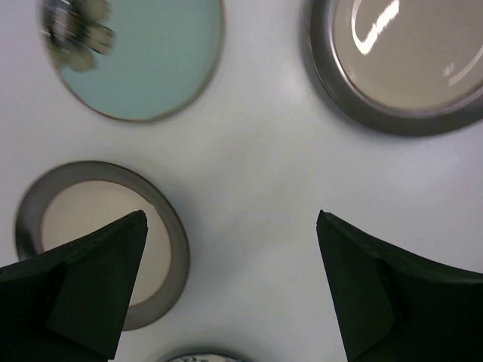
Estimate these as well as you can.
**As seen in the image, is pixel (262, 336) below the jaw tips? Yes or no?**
Yes

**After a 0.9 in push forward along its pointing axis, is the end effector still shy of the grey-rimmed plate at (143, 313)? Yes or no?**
Yes

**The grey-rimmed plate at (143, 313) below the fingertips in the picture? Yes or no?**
Yes

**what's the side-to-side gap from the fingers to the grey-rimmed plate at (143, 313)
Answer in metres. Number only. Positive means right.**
-0.123

